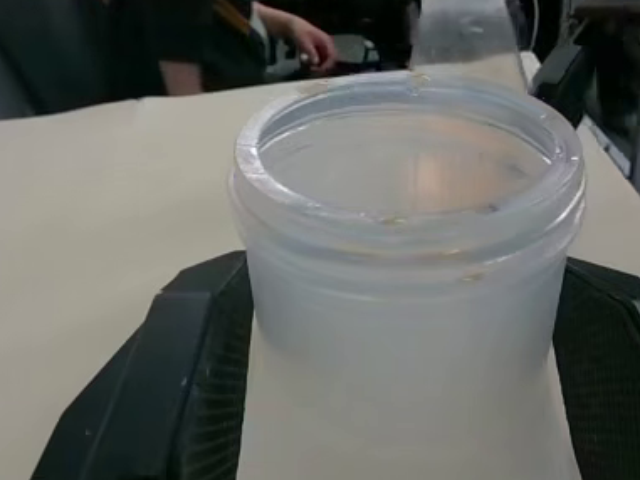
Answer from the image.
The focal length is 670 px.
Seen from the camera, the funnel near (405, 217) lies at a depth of 7.4 centimetres.
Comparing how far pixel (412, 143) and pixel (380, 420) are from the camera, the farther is pixel (412, 143).
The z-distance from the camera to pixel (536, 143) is 9.8 centimetres.
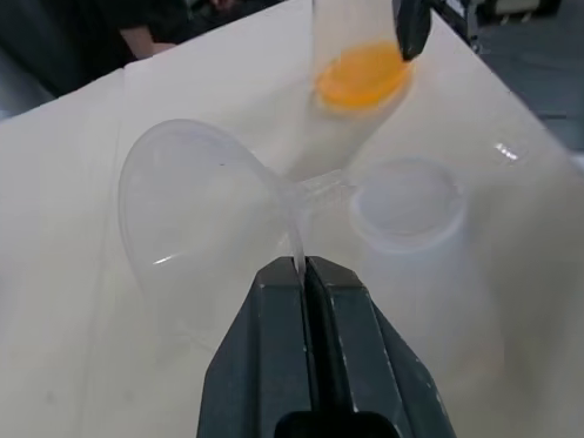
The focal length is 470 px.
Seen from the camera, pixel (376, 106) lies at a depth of 46.7 centimetres.
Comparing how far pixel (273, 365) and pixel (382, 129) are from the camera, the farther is pixel (382, 129).
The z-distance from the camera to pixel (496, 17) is 26.0 centimetres.
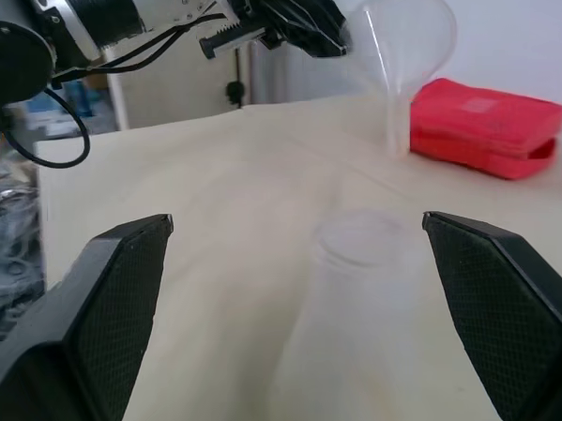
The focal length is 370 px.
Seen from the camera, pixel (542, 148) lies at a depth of 49.7 centimetres.
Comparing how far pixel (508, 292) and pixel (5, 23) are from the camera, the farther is pixel (5, 23).
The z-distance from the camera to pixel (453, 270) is 8.7 centimetres.
